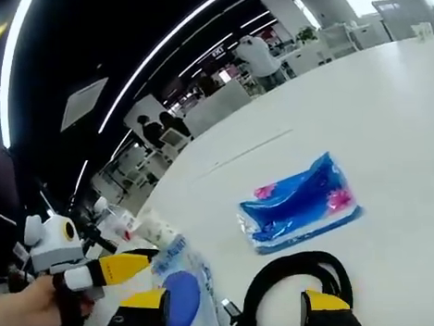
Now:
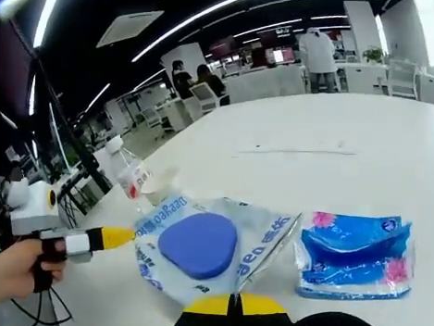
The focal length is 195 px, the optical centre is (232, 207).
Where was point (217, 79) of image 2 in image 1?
[181, 120]
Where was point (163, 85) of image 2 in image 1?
[136, 145]
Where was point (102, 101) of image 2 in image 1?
[86, 179]
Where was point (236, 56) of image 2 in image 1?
[188, 93]
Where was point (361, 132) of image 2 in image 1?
[297, 109]
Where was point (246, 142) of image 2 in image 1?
[209, 164]
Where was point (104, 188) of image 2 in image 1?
[111, 249]
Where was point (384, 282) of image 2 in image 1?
[331, 212]
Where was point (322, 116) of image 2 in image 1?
[265, 113]
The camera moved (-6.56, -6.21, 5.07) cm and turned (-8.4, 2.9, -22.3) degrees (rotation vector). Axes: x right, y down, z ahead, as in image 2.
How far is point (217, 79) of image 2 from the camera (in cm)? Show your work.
In image 1: (181, 120)
Lens distortion: too large to triangulate
Estimated depth ≈ 262.7 cm
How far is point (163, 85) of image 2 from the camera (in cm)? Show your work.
In image 1: (136, 145)
Lens distortion: too large to triangulate
Estimated depth ≈ 430.0 cm
